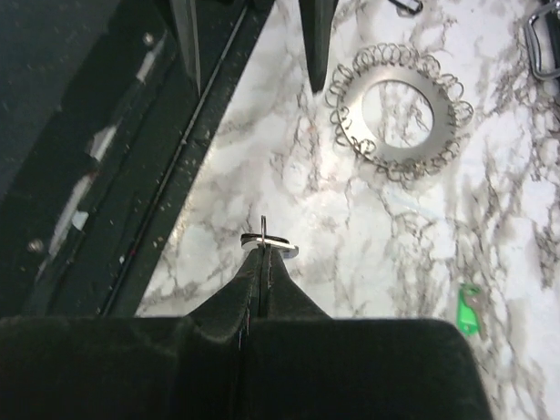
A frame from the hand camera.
The surface at (3,155) — depth?
[A] 59.3 centimeters [B] 33.3 centimeters
=> [B] 33.3 centimeters
For this image, is the surface at (472,112) less than 20 centimeters away from the camera?
[A] No [B] Yes
=> [A] No
Which is closer to the camera if you compare the surface at (75,280) and the surface at (239,329)?
[A] the surface at (75,280) [B] the surface at (239,329)
=> [B] the surface at (239,329)
What's the z-distance of the surface at (501,222) from the camera?
[A] 21.7 centimeters [B] 38.4 centimeters [C] 7.0 centimeters [D] 12.3 centimeters
=> [B] 38.4 centimeters
